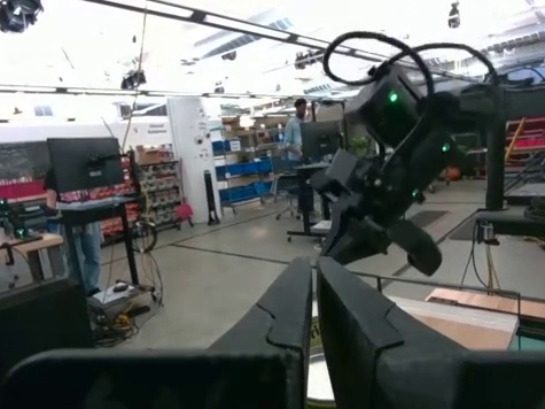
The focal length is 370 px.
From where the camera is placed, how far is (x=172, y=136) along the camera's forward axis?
5.736 metres

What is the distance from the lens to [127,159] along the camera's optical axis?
355.2cm

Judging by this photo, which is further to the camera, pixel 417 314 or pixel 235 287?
pixel 235 287

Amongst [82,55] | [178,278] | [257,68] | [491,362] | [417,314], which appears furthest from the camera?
[257,68]

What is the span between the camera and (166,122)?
5787 mm

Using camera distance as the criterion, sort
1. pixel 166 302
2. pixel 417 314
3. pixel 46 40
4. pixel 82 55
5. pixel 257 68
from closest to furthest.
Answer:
pixel 417 314, pixel 166 302, pixel 46 40, pixel 82 55, pixel 257 68

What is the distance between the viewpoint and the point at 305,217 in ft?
15.401

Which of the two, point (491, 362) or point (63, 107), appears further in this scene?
point (63, 107)

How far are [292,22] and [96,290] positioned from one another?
3.460 metres

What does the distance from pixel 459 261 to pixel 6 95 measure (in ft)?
18.833

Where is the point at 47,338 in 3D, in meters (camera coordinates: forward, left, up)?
(2.170, 1.313, -0.781)

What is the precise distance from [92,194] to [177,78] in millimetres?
2909

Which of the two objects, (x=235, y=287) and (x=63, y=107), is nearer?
(x=235, y=287)

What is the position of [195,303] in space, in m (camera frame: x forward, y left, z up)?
(3.202, 0.660, -0.854)

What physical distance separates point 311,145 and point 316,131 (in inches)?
6.91

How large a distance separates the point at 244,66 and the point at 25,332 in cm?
465.7

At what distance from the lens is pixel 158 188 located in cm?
581.1

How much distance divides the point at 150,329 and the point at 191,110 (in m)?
3.810

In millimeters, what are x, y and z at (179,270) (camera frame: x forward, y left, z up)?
(4133, 1028, -731)

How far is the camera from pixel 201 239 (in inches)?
208.08

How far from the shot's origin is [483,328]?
468 millimetres

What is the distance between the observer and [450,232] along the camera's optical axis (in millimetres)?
4140

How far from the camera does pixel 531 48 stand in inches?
193.16
